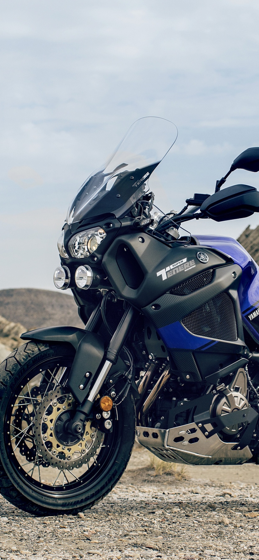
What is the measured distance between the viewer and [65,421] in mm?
4179

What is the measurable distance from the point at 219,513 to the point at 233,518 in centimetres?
21

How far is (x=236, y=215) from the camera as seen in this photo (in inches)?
173

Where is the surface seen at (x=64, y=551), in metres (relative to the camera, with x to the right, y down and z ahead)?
(-0.40, 1.66, 3.76)

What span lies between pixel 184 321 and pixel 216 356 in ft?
1.25

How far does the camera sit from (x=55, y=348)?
170 inches

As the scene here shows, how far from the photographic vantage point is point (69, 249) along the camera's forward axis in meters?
4.34

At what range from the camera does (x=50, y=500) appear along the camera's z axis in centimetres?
429

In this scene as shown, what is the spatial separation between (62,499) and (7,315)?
73056 millimetres

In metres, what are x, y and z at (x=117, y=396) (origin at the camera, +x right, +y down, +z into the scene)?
(-0.09, 0.84, 4.41)

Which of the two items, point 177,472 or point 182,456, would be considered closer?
point 182,456

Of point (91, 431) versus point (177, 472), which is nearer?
point (91, 431)

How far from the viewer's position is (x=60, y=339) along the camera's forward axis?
4264mm

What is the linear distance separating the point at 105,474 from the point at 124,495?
1.32m

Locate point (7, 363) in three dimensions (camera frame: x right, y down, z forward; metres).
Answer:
(-0.85, 0.58, 4.27)

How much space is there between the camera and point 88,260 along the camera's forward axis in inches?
168

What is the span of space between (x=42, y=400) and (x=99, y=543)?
0.99 metres

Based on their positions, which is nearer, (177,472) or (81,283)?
(81,283)

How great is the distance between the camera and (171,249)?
4.45m

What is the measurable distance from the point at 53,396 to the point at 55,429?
0.22 metres

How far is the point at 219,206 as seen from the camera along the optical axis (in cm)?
432
